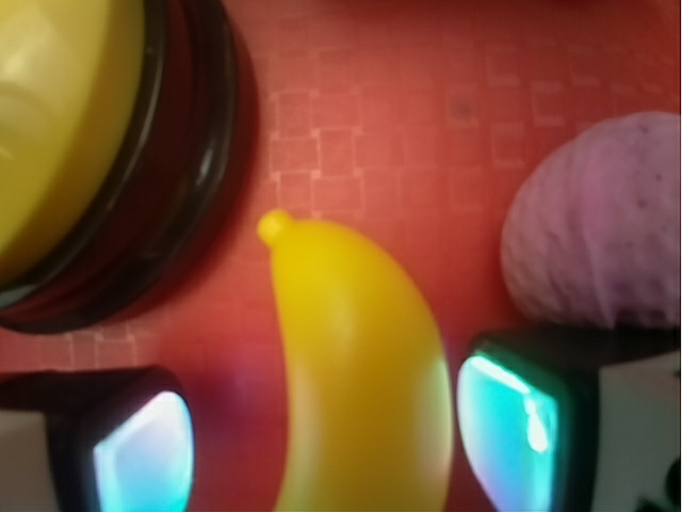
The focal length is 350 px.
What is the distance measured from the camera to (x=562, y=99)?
64mm

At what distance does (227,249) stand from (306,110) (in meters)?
0.033

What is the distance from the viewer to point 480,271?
0.066 meters

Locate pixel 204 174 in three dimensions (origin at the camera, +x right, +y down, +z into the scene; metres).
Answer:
(-0.021, -0.015, 0.060)

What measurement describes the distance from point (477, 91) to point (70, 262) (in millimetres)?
77

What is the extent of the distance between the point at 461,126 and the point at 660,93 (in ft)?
0.138

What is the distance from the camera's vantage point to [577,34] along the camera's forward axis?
0.064 metres

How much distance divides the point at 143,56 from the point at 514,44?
0.068 m

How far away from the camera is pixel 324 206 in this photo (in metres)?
0.070

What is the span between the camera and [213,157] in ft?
0.199

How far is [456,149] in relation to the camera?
67 mm

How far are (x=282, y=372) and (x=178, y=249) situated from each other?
0.103ft

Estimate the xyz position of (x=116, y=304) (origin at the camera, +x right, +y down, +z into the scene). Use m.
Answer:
(-0.038, 0.008, 0.063)

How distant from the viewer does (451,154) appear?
0.067 meters

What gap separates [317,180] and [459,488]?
6.6 cm

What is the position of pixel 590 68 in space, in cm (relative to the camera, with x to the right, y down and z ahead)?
(5.3, -3.8, 6.4)

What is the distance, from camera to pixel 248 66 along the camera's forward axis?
7.2 cm

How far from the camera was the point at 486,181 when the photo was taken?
0.066 meters
